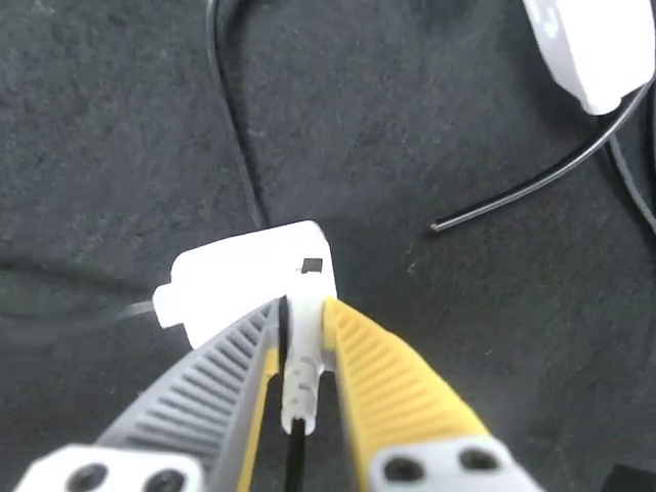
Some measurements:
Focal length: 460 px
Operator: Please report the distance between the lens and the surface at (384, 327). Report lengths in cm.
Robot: 19.0 centimeters
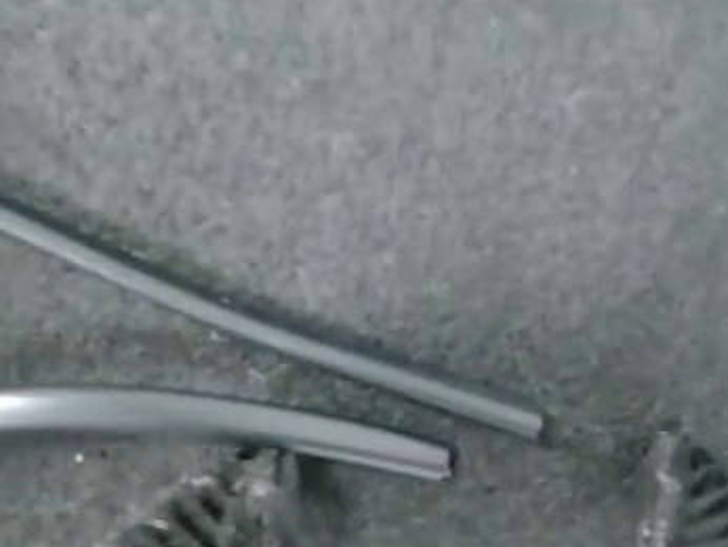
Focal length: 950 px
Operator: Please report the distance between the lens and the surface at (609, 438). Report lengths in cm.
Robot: 12.2 centimeters
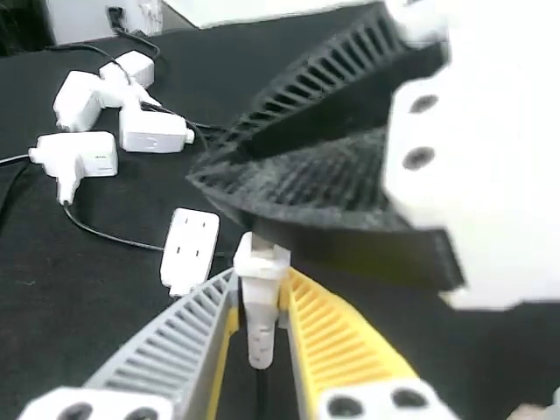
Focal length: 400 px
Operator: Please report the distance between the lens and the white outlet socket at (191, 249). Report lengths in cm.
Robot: 27.1 centimeters
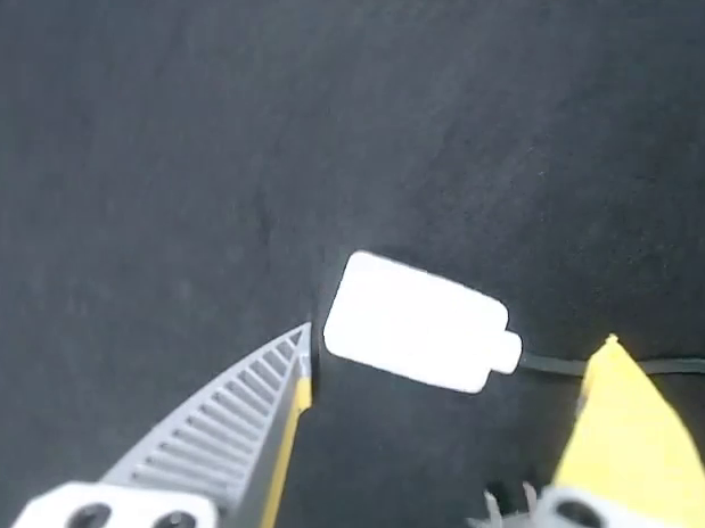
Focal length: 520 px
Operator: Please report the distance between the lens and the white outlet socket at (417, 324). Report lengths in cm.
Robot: 16.4 centimeters
